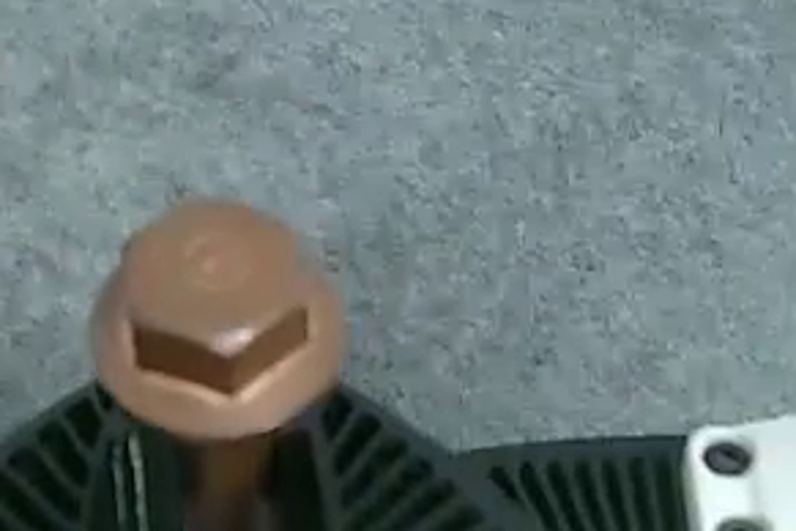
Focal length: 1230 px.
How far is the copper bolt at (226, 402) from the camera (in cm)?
10.6
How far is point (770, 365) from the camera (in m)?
0.448
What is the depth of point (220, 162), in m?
0.374
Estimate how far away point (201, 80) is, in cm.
39.1
